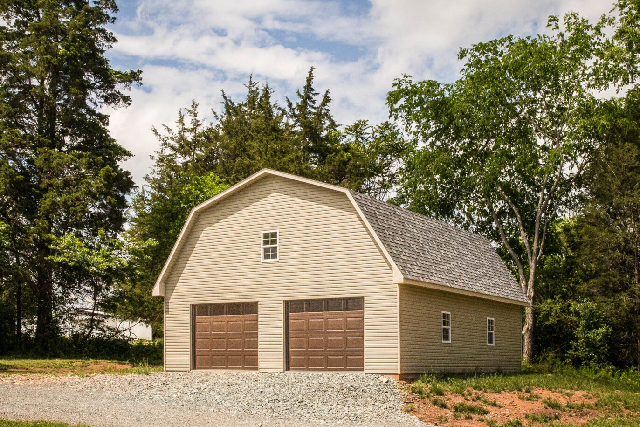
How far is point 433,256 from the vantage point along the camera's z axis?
22.3 m

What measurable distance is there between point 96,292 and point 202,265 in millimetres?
12892

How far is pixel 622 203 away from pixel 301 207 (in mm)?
16169

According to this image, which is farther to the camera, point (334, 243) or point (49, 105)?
point (49, 105)

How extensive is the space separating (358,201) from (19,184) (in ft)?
61.6

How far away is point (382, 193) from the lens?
1844 inches

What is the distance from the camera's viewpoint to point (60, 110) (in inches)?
1325

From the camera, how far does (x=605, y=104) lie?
99.8 ft

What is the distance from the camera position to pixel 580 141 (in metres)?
32.5

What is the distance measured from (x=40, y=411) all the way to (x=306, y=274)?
9.46 metres

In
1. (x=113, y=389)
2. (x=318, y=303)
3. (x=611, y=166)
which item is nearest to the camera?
(x=113, y=389)

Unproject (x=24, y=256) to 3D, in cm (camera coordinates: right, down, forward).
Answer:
(-1377, 201, 3173)

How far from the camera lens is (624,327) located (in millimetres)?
30741

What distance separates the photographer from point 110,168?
32.3 metres

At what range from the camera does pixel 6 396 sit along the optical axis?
15482 mm

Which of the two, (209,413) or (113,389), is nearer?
(209,413)

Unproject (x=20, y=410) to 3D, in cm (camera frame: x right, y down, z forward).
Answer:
(-580, 382, 1319)

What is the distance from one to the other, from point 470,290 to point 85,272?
1933cm

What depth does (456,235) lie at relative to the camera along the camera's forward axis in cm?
2675

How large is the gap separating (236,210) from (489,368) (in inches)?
423

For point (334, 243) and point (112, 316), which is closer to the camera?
point (334, 243)

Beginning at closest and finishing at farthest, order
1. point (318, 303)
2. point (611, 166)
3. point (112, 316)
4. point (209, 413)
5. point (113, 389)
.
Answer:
point (209, 413) → point (113, 389) → point (318, 303) → point (611, 166) → point (112, 316)

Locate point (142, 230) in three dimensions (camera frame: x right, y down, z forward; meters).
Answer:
(-12.30, 1.22, 47.47)
